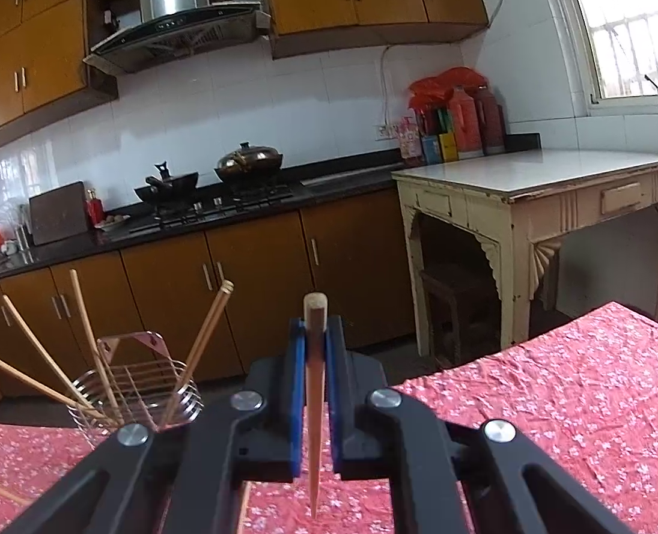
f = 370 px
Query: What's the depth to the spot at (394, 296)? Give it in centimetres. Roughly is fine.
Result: 152
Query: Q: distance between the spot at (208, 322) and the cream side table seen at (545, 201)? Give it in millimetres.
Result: 669
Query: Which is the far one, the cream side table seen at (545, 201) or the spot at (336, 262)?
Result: spot at (336, 262)
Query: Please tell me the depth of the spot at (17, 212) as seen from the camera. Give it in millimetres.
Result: 1554
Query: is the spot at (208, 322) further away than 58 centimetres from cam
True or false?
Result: false
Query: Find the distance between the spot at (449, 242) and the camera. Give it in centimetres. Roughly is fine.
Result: 143
